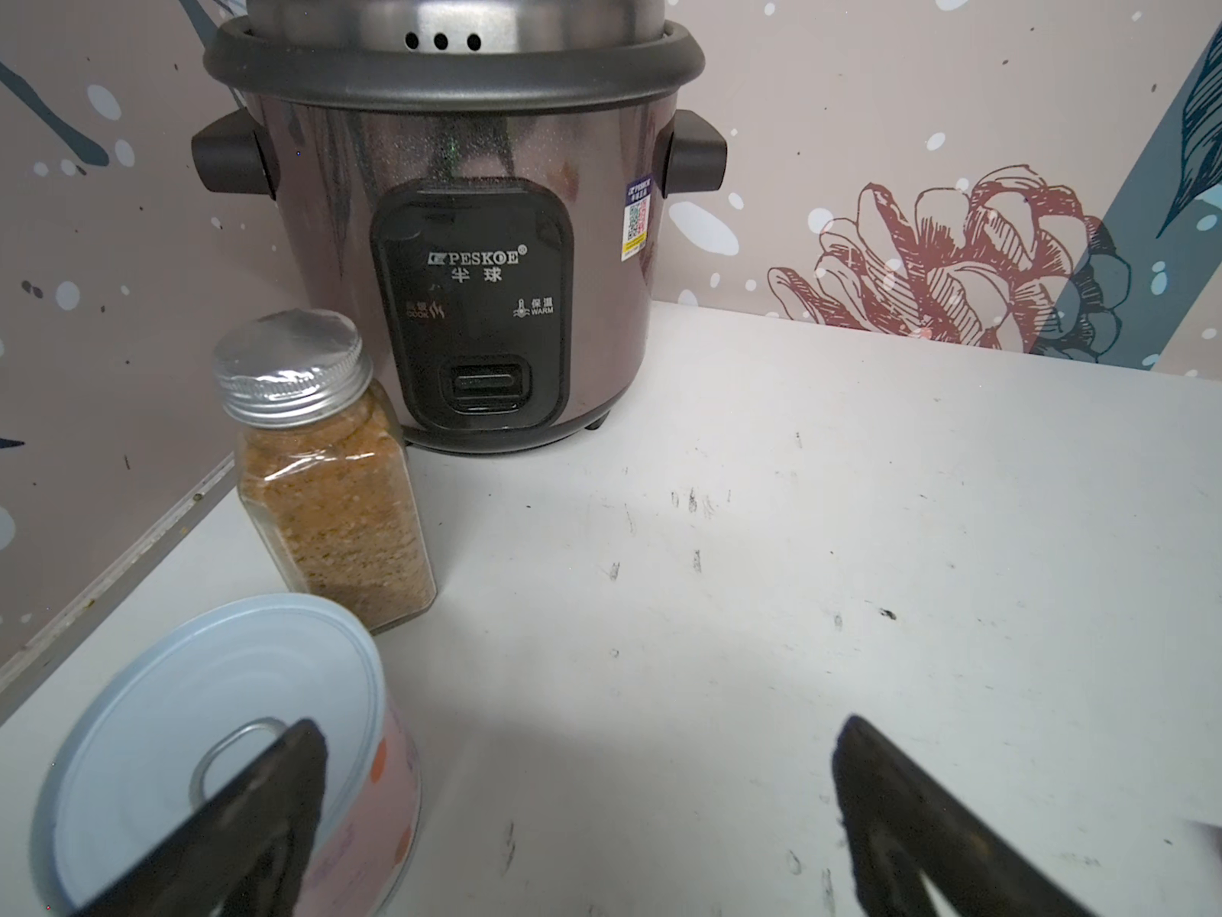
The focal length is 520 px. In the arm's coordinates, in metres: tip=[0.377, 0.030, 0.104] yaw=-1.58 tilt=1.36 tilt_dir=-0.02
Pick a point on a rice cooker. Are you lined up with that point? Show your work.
Rice cooker: pixel (469, 144)
Where the gripper would land if it went straight down: (562, 889)
Offset right in the picture: about -0.037 m
Offset up in the picture: about 0.150 m
Picture right, in the arm's axes = (cos(yaw), sin(yaw)) = (cos(-1.58), sin(-1.58)) = (-0.009, -1.000)
Picture up, in the arm's axes = (-sin(yaw), cos(yaw)) = (1.000, -0.009)
Move = offset right * picture right + offset up * picture up = -0.037 * (-0.009, -1.000) + 0.150 * (1.000, -0.009) = (0.150, 0.036) m
Target = tip + move = (0.377, 0.030) + (0.150, 0.036) = (0.527, 0.066) m
Distance to move = sqrt(0.150^2 + 0.036^2) = 0.154 m
Lined up (within 0.02 m)? 0.154 >= 0.02, so no
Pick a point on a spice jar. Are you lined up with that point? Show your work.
Spice jar: pixel (327, 494)
Where the gripper would land if it went straight down: (562, 889)
Offset right in the picture: about -0.077 m
Offset up in the picture: about 0.075 m
Picture right, in the arm's axes = (cos(yaw), sin(yaw)) = (cos(-1.58), sin(-1.58)) = (-0.009, -1.000)
Picture up, in the arm's axes = (-sin(yaw), cos(yaw)) = (1.000, -0.009)
Move = offset right * picture right + offset up * picture up = -0.077 * (-0.009, -1.000) + 0.075 * (1.000, -0.009) = (0.076, 0.076) m
Target = tip + move = (0.377, 0.030) + (0.076, 0.076) = (0.453, 0.106) m
Distance to move = sqrt(0.076^2 + 0.076^2) = 0.107 m
Lined up (within 0.02 m)? 0.107 >= 0.02, so no
